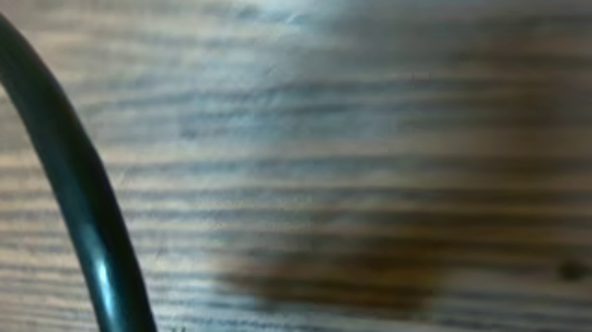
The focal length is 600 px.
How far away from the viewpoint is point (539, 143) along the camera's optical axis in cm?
10.1

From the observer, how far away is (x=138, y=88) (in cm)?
10.7

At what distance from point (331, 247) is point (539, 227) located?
33 millimetres

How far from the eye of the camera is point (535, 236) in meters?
0.104

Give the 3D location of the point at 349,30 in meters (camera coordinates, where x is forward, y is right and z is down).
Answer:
(0.100, 0.008, -0.022)

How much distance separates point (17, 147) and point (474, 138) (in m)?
0.084

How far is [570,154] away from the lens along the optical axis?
10.1cm

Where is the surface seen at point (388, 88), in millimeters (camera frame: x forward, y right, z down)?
(102, 14, -13)

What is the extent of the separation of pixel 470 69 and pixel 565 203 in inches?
1.01

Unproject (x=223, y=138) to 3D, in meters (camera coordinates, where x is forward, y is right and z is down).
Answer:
(0.107, -0.013, -0.005)

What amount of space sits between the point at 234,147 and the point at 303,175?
0.013 m

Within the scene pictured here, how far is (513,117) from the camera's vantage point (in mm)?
100

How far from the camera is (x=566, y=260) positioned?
0.104 meters

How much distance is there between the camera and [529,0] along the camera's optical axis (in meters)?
0.096

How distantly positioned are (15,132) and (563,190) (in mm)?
98

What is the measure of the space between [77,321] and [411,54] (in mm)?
84

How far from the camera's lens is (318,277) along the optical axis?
0.111 metres

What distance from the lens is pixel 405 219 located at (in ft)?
0.349
